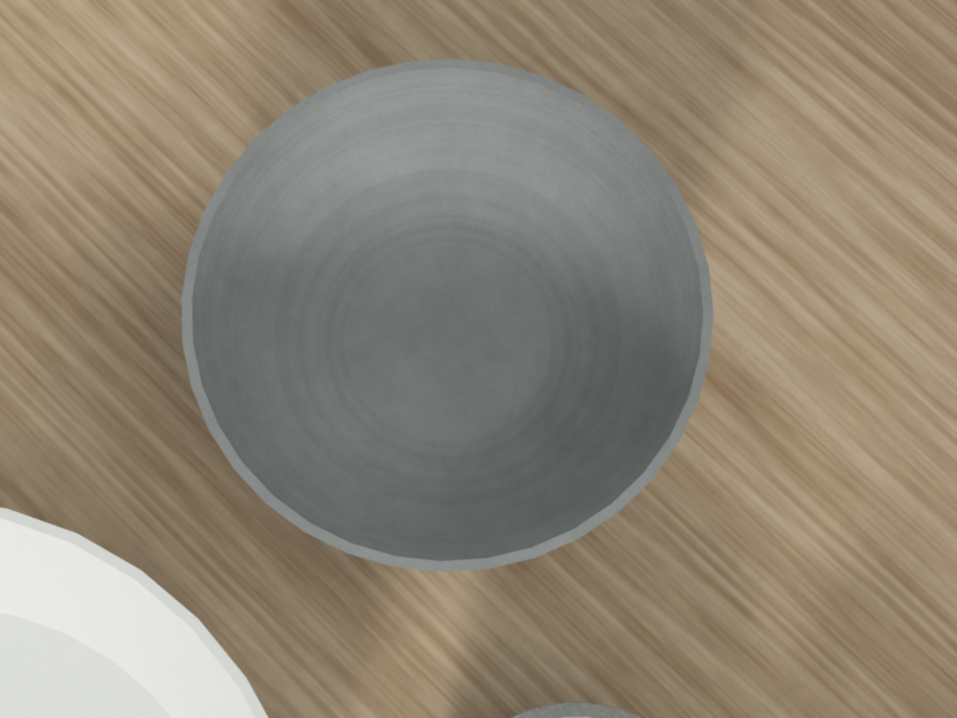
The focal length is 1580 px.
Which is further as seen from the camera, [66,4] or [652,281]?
[66,4]

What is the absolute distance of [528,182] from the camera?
495mm

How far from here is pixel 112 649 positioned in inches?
18.31

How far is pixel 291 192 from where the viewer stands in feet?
1.584

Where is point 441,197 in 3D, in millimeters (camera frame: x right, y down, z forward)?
(-12, -51, 501)

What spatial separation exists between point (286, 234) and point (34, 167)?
0.091 m

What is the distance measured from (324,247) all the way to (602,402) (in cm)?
10.0

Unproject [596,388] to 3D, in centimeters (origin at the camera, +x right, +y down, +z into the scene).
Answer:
(3.6, 0.9, 48.5)

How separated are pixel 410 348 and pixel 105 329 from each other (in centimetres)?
9.7

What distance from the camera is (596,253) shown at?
492 millimetres

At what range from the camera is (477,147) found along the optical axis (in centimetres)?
49.3

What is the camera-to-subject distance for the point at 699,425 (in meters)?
0.493

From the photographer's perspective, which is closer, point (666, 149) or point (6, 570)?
point (6, 570)

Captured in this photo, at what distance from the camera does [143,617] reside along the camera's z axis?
1.455 ft

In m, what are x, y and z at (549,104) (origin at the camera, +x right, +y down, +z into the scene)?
(0.021, -0.077, 0.475)

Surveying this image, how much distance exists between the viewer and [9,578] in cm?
45.8

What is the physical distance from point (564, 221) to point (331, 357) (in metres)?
0.085

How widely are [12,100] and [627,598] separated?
0.255 m

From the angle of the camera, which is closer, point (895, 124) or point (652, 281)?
point (652, 281)

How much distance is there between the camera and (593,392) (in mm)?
485

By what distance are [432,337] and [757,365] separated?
0.103m
